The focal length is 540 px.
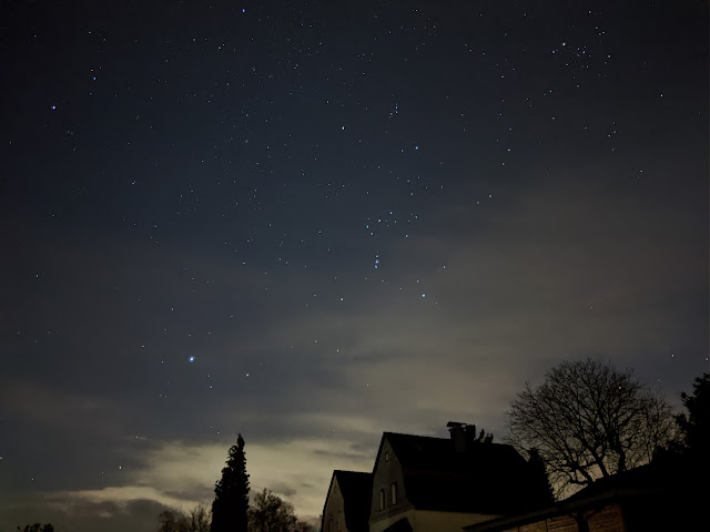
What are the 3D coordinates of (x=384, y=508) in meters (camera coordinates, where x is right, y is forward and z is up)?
(2.04, 37.41, -16.80)

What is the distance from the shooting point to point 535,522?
842 inches

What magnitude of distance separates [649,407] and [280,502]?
56988mm

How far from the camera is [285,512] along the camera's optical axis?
7712 cm

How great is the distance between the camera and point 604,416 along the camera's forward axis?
34.8 metres

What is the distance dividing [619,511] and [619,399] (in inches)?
755

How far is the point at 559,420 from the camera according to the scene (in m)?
36.0

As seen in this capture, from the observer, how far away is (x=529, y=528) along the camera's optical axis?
71.5 feet

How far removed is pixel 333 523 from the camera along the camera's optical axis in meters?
44.4

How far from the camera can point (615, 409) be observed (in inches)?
1362

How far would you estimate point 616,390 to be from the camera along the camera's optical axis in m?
34.8

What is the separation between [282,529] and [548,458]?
5252 cm

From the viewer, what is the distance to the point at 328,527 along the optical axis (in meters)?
45.2

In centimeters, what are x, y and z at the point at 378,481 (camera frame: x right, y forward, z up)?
(174, 3944, -1577)

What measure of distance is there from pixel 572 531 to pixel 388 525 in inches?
758

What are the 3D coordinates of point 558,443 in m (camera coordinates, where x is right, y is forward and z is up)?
(13.54, 35.91, -11.85)
